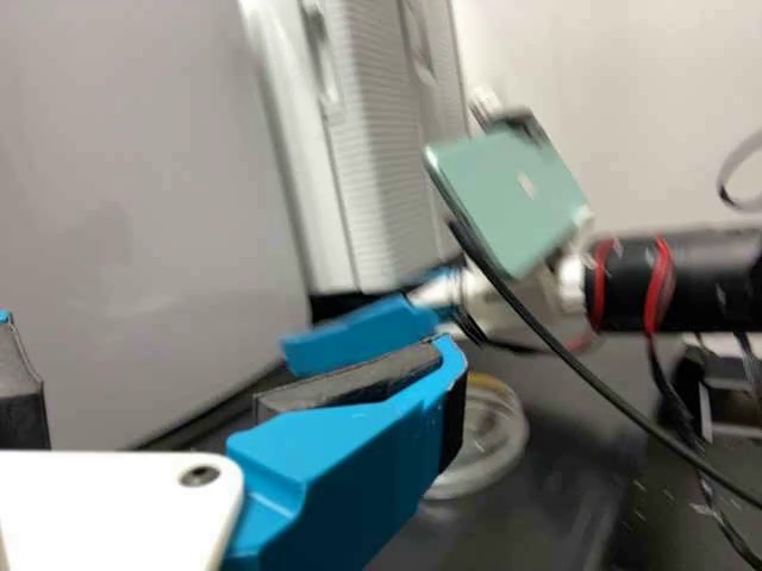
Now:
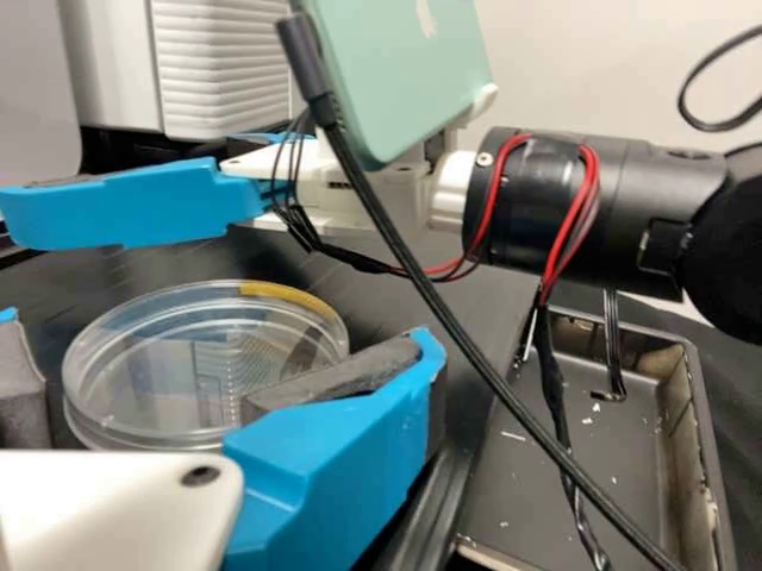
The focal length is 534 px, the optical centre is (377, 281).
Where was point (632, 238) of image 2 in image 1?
[710, 295]
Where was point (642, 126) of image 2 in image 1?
out of view
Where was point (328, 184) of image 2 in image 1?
[484, 300]
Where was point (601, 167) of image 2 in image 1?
[673, 250]
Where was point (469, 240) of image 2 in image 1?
[591, 318]
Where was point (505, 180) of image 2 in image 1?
[607, 271]
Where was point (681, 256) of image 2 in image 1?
[751, 302]
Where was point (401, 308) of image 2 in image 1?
[559, 384]
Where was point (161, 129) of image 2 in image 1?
[358, 288]
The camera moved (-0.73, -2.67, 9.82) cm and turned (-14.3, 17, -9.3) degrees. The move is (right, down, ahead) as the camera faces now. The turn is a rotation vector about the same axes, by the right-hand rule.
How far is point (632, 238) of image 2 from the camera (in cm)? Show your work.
In image 1: (710, 295)
Lens distortion: small
Corrected for the turn = (710, 295) rotated by (14.3, -17, 9.3) degrees = (527, 202)
Parallax in x = 527 − 632 = -105 px
Pixels from centre = 527 − 377 = 150 px
Depth = (focal length × move right − pixels from centre × move ahead) ÷ parallax = (534 × (-0.73) − 150 × 9.82) ÷ (-105) = (-389.82 − 1473) ÷ (-105) = -1862.82 ÷ (-105) = 17.7 cm
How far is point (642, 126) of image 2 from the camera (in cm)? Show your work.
In image 1: out of view, so can't triangulate
Depth ≈ 51.7 cm
